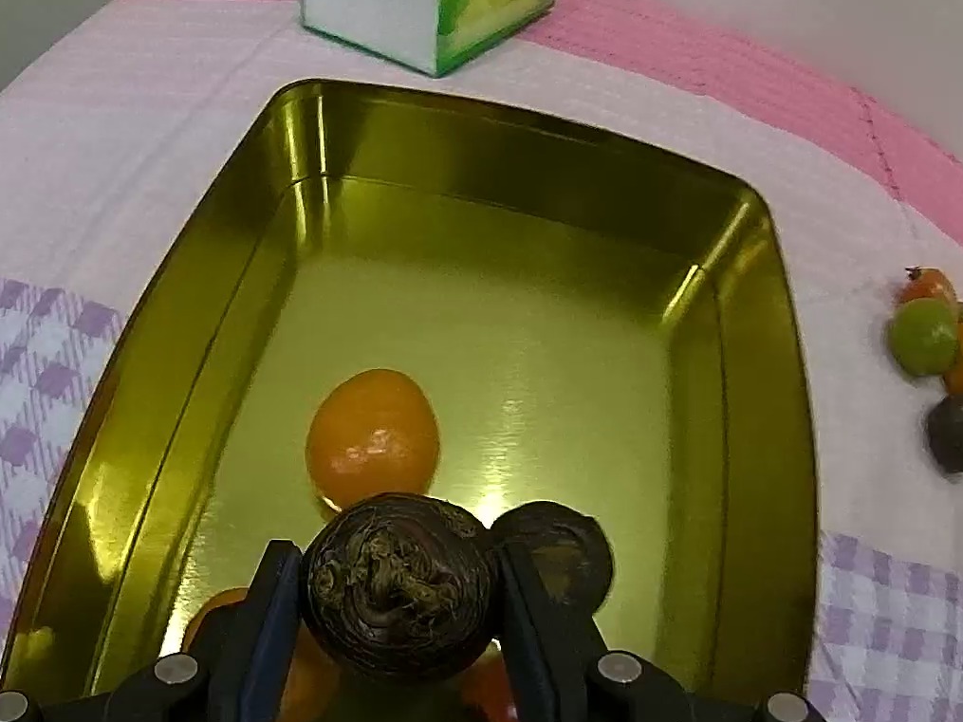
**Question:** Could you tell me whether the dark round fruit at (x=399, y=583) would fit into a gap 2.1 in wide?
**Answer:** yep

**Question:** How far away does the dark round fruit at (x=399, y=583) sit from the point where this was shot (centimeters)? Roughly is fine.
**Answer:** 10 cm

